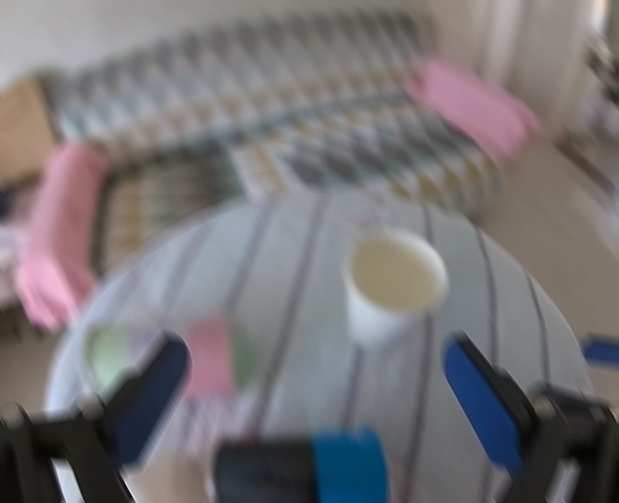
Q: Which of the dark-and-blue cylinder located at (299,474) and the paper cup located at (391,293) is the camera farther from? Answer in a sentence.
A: Comparing the dark-and-blue cylinder located at (299,474) with the paper cup located at (391,293), the object at greater depth is the paper cup.
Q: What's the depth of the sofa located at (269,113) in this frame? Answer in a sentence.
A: The range from the camera to the sofa located at (269,113) is 44.7 inches.
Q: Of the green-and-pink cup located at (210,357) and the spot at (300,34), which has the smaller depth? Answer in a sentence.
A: The nearer to the camera, of the green-and-pink cup located at (210,357) and the spot at (300,34), is the green-and-pink cup located at (210,357).
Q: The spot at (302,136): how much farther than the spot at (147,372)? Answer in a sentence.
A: From the camera, the spot at (302,136) is more distant than the spot at (147,372) by 40.5 inches.
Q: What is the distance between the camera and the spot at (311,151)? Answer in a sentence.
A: Measured from the camera, the spot at (311,151) is 41.2 inches away.
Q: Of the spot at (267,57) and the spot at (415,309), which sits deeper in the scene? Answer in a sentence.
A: When the spot at (267,57) and the spot at (415,309) are compared by camera distance, the farther is the spot at (267,57).
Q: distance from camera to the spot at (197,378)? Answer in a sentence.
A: From where the picture was taken, the spot at (197,378) is about 8.1 inches away.
